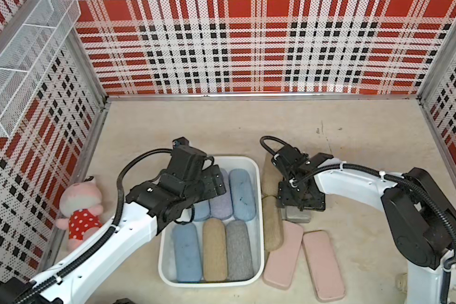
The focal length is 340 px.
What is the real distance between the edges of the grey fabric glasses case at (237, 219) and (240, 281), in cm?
15.1
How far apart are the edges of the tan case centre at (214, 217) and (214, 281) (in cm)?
15.7
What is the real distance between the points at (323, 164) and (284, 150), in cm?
12.5
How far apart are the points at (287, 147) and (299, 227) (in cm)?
24.2
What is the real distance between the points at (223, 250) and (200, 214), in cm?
11.9
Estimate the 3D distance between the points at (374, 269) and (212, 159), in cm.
52.3
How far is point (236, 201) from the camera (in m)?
0.934
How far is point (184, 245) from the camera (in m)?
0.855
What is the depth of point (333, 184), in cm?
64.8
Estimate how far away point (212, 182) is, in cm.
73.8
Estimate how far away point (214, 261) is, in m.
0.825
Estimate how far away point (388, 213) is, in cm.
52.1
